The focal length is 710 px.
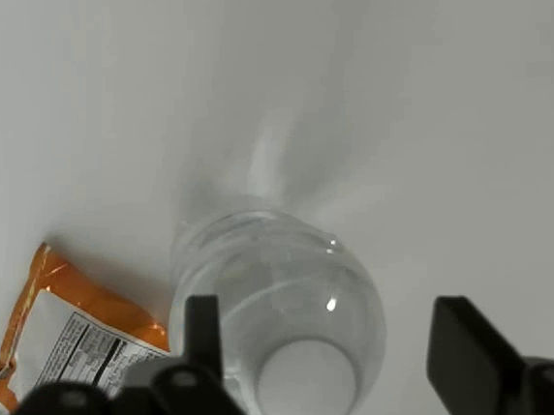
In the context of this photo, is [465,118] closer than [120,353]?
No

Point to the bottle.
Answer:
[276, 287]

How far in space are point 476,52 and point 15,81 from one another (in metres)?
0.220

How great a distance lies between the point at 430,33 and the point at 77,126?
17.4 centimetres

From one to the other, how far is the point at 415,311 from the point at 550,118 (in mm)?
115

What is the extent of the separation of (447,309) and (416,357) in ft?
0.729

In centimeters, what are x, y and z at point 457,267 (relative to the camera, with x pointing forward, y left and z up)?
(37.0, -9.0, -3.1)

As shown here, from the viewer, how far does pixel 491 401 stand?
0.446ft

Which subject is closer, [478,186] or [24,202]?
[24,202]

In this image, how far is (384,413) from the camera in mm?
373

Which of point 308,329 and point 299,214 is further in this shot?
point 299,214

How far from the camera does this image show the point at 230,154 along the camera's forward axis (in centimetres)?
34.8

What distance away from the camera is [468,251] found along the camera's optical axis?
0.370 metres

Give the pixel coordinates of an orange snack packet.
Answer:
[102,316]

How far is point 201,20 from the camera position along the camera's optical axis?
340 millimetres

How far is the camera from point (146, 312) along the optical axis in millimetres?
350

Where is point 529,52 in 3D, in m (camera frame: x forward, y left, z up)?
(0.364, -0.120, 0.074)

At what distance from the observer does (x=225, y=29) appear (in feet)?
1.123

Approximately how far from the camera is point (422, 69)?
0.358 meters
